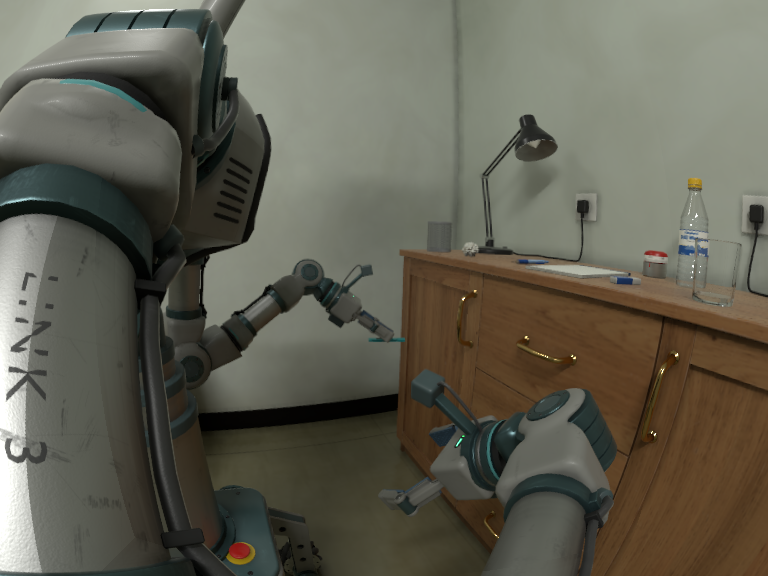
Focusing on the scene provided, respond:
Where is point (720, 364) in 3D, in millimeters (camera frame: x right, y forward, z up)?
(436, 329, -99)

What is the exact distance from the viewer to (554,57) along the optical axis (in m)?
1.007

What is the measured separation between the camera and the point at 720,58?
487mm

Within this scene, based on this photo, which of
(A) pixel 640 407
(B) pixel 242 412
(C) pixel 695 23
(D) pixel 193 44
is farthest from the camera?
(B) pixel 242 412

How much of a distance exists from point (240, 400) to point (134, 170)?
1564mm

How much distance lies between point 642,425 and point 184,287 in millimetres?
790

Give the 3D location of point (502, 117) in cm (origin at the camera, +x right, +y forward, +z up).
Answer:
(47.5, 131.7, 68.3)

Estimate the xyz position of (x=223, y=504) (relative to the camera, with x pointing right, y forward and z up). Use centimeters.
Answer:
(-28.6, 53.5, -38.6)

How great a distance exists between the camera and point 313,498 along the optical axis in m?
1.076

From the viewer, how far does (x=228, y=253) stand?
1352 mm

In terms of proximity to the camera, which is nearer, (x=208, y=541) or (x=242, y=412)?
(x=208, y=541)

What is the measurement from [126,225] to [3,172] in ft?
0.150

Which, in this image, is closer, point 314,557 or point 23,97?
point 23,97

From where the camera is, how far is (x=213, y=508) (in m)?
0.437

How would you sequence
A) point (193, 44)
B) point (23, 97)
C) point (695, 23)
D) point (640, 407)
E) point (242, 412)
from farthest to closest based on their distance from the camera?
point (242, 412) > point (695, 23) > point (640, 407) > point (193, 44) > point (23, 97)

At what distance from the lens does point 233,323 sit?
680 mm

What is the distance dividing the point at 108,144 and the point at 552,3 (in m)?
1.475

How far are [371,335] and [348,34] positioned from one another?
4.468 ft

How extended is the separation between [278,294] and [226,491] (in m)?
0.409

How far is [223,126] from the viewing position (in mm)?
166

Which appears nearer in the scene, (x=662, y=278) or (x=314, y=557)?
(x=662, y=278)

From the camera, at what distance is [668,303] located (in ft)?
1.320

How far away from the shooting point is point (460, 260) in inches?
35.83
